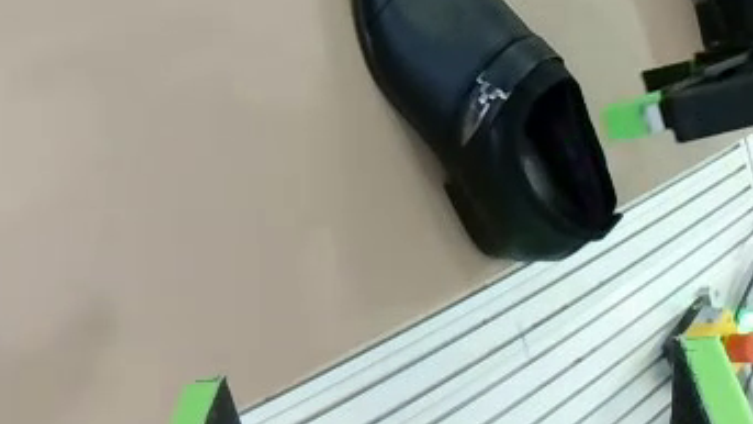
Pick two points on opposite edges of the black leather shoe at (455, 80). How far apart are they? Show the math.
True size: about 9.8 cm
Opposite edges: (403, 113), (532, 34)
Size in the image = sqrt((532 - 403)^2 + (113 - 34)^2) = 151 px
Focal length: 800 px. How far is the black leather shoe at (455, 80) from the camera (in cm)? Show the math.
Distance from the camera = focal length * true size / size in the image = 800 * 9.8 / 151 = 51.9 cm
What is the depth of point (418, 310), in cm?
51.9
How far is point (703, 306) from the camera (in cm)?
92.0
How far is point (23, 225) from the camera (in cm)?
37.2
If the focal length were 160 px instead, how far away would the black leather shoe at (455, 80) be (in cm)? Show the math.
Distance from the camera = focal length * true size / size in the image = 160 * 9.8 / 151 = 10.4 cm
